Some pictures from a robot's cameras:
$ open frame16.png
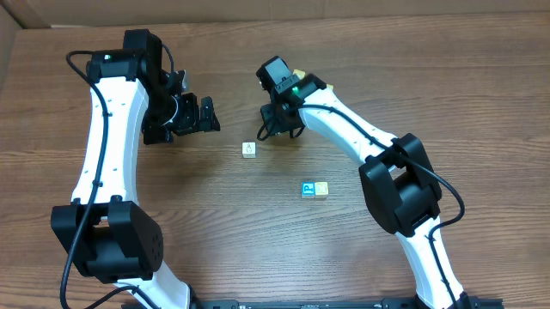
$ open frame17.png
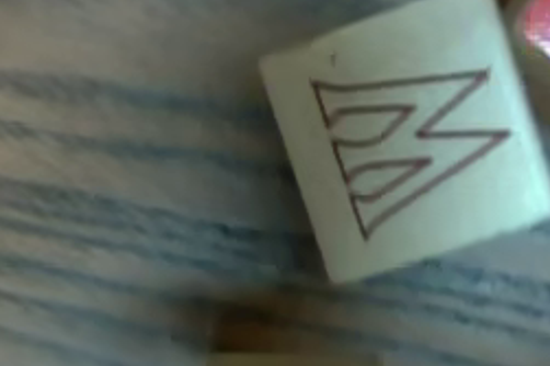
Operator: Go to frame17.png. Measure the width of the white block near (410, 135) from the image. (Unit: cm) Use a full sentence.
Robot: The white block near (410, 135) is roughly 3 centimetres across.
